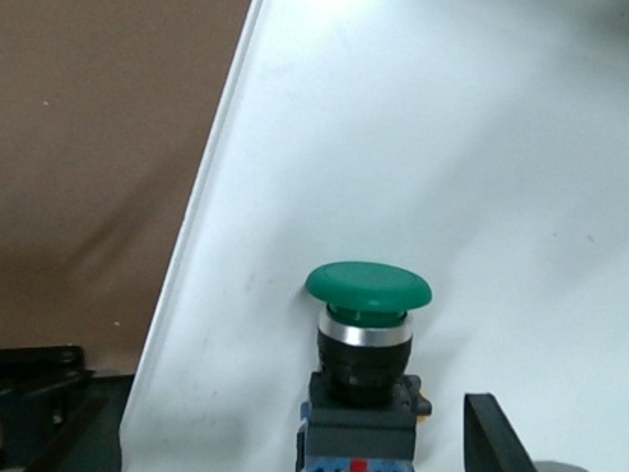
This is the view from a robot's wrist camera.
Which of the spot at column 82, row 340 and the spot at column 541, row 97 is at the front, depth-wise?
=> the spot at column 541, row 97
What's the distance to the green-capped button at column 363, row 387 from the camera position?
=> 18.8 cm
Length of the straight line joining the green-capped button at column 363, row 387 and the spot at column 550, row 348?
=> 7.4 cm
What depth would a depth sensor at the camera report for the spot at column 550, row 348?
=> 21.1 cm
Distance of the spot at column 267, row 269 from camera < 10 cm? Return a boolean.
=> false
